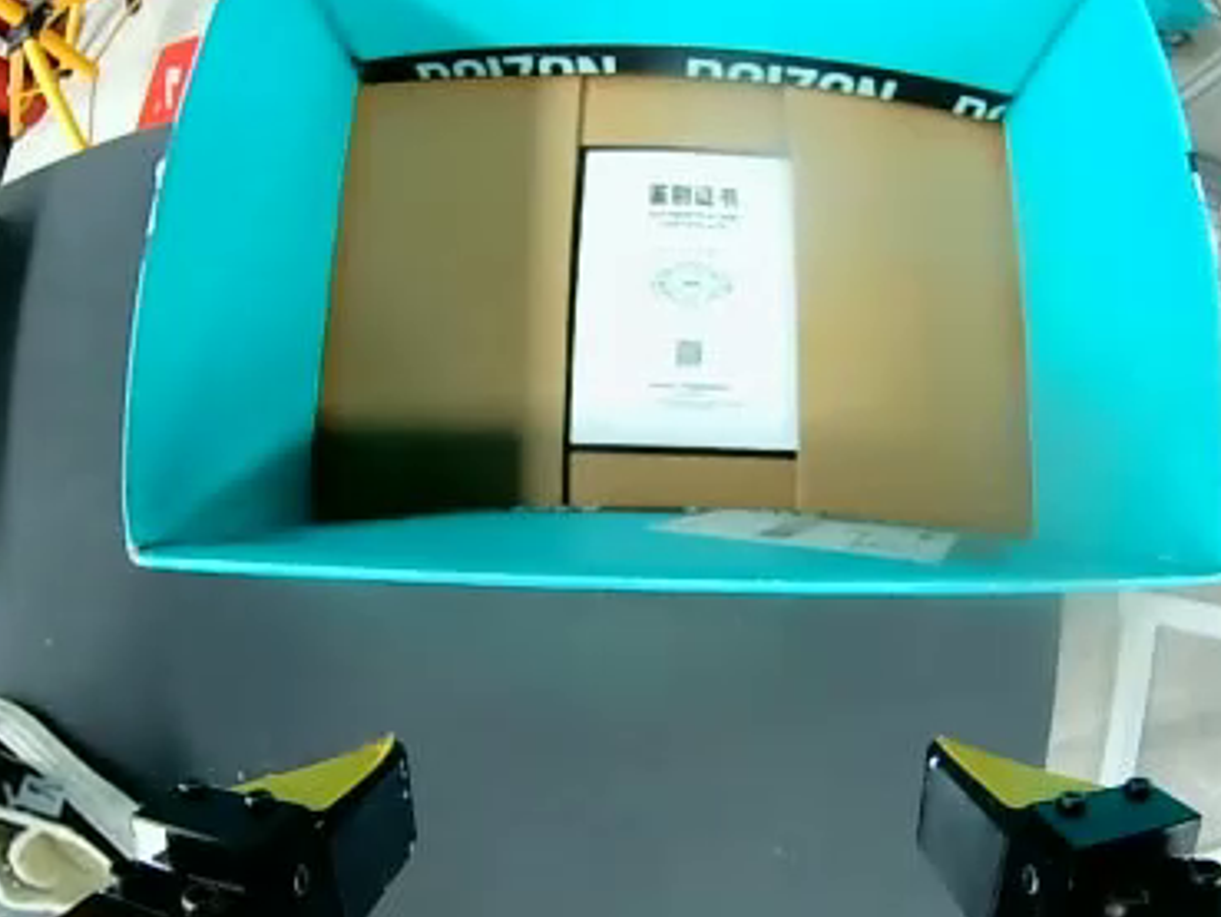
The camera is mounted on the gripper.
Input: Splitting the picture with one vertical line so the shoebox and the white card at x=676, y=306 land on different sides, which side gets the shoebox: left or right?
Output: Left
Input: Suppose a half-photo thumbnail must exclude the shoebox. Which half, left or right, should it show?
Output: Right
